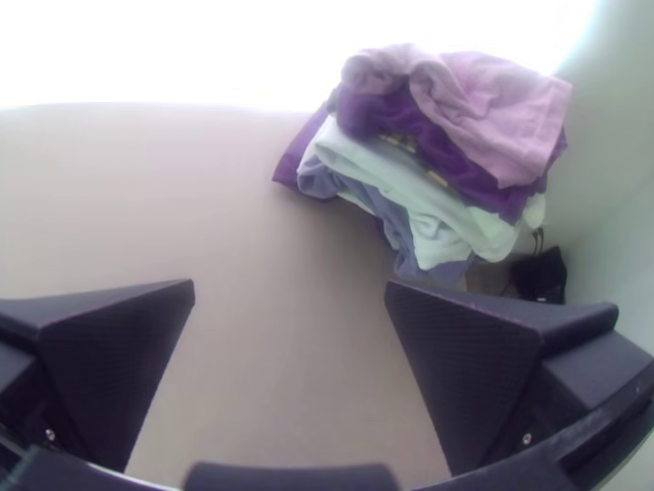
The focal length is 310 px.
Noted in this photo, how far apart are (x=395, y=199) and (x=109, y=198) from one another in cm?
40.8

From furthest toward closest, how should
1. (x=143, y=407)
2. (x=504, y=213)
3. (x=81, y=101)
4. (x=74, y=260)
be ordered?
(x=81, y=101) → (x=74, y=260) → (x=504, y=213) → (x=143, y=407)

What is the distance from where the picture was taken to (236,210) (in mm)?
421

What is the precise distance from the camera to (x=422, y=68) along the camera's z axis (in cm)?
25.8

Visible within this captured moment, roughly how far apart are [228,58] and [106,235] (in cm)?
46.7

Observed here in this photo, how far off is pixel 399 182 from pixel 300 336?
0.210 meters

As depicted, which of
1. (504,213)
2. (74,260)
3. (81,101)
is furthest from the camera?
(81,101)

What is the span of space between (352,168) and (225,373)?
10.69 inches

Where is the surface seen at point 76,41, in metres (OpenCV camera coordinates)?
(-0.615, -0.493, 0.457)

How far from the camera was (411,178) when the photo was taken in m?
0.310

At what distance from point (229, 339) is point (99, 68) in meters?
0.705

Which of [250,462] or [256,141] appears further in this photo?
[256,141]

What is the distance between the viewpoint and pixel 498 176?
24.7cm

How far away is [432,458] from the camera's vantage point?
31.9cm

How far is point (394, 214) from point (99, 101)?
24.12 inches

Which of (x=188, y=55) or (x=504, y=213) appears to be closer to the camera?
(x=504, y=213)

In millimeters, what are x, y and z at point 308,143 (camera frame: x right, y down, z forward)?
(-25, -146, 429)

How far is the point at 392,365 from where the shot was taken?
14.50 inches

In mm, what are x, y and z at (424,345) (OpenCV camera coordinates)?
(30, 31, 89)

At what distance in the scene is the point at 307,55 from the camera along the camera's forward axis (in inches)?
22.96

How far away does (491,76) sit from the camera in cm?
25.9

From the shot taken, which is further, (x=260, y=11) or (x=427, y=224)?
(x=260, y=11)

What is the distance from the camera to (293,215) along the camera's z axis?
1.426ft
